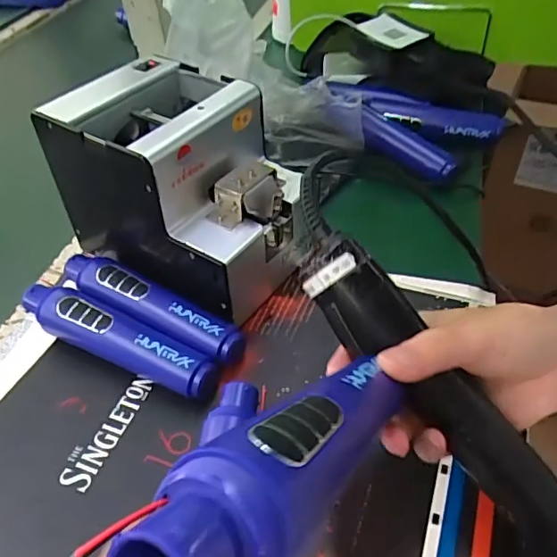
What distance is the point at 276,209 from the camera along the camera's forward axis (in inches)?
16.14

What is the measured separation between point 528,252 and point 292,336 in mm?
952

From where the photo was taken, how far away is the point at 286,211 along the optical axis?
416mm

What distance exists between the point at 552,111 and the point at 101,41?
0.82 meters

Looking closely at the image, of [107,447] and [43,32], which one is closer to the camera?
[107,447]

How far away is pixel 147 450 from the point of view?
0.36 meters

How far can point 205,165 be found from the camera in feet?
1.27

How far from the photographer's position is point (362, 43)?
1.993 feet

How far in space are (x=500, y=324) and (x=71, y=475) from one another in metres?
0.28

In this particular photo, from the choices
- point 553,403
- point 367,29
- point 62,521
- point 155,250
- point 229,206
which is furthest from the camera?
point 367,29

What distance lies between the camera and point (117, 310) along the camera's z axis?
0.41 metres

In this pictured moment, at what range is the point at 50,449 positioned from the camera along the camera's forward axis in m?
0.36

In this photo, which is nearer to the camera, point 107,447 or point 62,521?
point 62,521

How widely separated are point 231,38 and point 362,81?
204mm

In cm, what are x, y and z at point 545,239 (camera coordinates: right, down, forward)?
(59.2, -8.6, 117.0)

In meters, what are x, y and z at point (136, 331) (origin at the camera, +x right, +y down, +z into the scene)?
(-0.106, 0.039, 0.393)

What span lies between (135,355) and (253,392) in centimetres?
9.5

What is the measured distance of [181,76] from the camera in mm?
442

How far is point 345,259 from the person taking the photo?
0.28 m

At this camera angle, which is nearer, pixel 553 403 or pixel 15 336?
pixel 553 403

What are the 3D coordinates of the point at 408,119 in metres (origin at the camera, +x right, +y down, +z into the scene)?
(0.141, -0.173, 0.575)

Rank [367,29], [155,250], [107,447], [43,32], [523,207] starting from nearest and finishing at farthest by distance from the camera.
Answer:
[107,447], [155,250], [367,29], [43,32], [523,207]

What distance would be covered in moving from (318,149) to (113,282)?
0.26 meters
